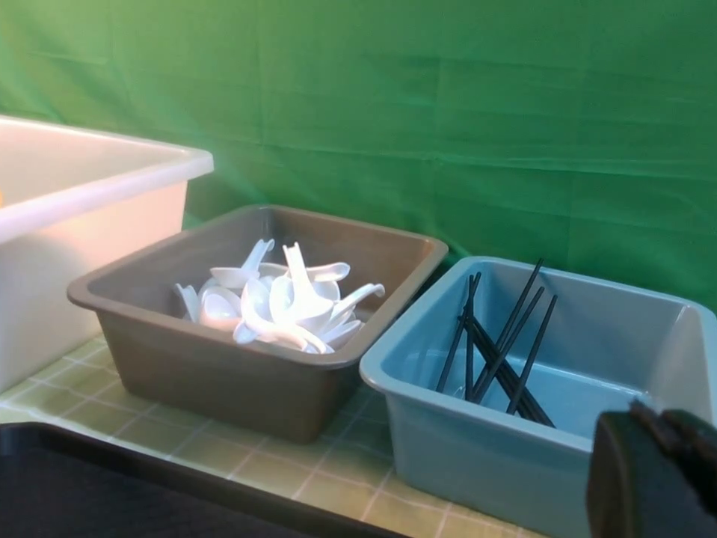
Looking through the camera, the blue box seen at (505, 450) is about 385 millimetres away.
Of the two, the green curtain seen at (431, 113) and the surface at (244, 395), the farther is the green curtain seen at (431, 113).
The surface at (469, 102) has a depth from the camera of 636 millimetres.
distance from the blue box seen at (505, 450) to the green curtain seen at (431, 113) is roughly 369 millimetres
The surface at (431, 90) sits 645 millimetres from the camera.
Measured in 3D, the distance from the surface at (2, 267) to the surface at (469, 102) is 410 millimetres.
